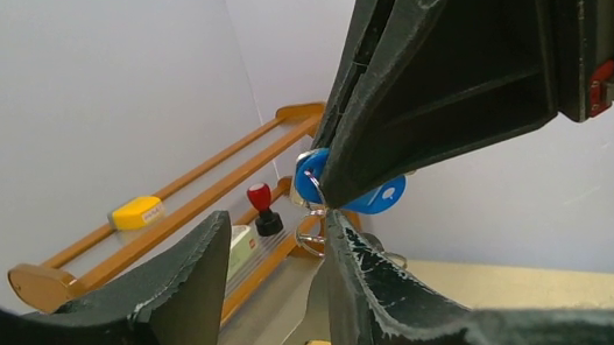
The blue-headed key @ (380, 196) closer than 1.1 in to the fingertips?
no
